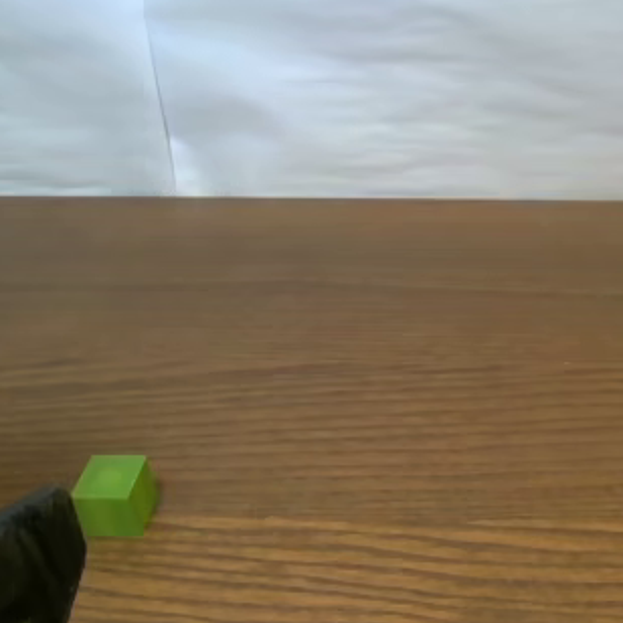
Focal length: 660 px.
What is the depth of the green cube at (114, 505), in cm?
29.3
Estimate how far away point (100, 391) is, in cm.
39.3
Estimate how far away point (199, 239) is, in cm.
56.1
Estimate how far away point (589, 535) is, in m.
0.30
